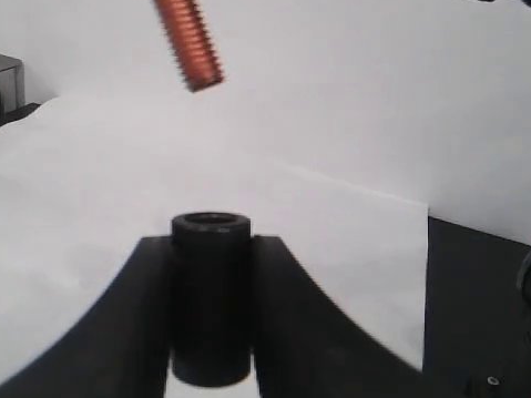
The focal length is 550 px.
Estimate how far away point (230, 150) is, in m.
0.784
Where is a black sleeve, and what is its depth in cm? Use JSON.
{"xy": [212, 315], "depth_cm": 10.8}
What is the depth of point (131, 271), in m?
0.097
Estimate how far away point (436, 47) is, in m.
0.641
